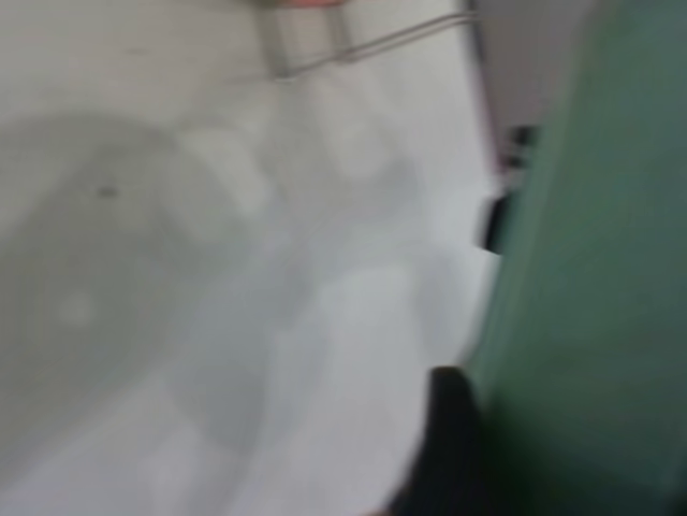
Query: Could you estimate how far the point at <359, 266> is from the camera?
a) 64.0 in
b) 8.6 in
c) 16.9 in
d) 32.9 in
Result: c
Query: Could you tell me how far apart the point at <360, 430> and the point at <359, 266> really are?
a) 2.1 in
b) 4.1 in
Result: b
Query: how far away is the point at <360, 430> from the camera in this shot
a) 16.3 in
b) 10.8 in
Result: a
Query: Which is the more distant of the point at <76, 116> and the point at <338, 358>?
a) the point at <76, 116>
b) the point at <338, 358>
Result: b
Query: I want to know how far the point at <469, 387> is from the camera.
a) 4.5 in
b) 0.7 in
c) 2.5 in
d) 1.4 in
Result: a
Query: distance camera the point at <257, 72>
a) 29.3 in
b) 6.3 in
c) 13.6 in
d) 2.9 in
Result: c
